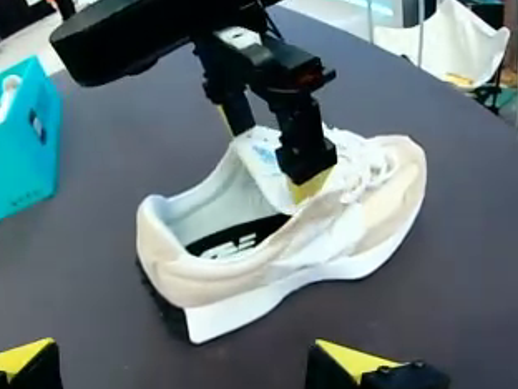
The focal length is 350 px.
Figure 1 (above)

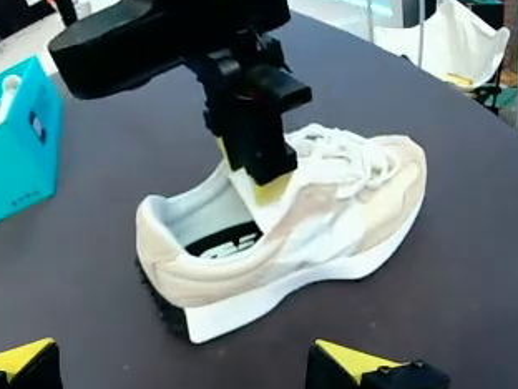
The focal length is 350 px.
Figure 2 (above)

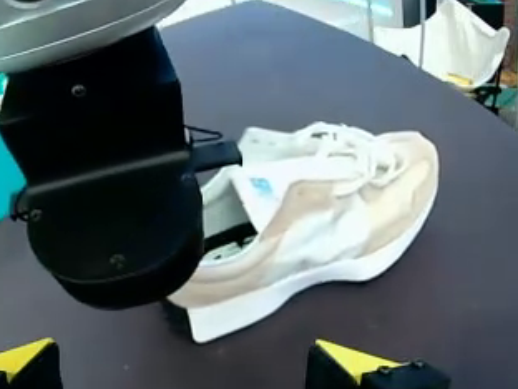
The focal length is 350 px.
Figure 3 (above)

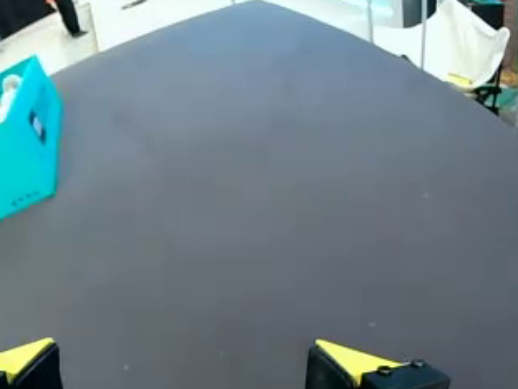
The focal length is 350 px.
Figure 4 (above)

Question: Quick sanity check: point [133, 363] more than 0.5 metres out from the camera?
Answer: no

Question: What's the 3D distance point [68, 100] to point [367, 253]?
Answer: Looks like 0.699 metres.

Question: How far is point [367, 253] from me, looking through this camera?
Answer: It's roughly 0.317 metres from the lens.

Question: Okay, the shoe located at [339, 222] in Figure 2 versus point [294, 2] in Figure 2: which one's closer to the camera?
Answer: The shoe located at [339, 222] in Figure 2 sits closer.

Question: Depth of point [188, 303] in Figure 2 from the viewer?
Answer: 0.248 metres, roughly.

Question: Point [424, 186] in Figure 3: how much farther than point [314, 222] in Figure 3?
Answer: 0.041 metres behind.

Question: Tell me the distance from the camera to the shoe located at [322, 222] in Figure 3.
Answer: Roughly 0.250 metres.

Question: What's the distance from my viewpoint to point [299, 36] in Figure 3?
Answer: Point [299, 36] in Figure 3 sits about 0.712 metres away.

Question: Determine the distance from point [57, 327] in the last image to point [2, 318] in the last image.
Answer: About 0.087 metres.

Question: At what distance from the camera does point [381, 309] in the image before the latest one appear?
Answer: That's 0.275 metres.

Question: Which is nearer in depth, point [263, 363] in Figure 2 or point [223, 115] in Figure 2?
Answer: Point [223, 115] in Figure 2 is closer to the camera.

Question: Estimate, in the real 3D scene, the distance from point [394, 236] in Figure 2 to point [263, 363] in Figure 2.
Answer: Approximately 0.153 metres.

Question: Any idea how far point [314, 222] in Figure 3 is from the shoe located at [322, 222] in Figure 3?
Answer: They're about 0.008 metres apart.

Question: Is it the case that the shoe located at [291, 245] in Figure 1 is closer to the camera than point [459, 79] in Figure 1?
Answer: yes

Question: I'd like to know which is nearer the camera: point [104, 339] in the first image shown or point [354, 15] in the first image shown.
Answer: Should be point [104, 339] in the first image shown.

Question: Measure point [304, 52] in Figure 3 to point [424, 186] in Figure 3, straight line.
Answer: Roughly 0.455 metres in a straight line.

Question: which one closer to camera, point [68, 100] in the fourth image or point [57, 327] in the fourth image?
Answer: Going with point [57, 327] in the fourth image.

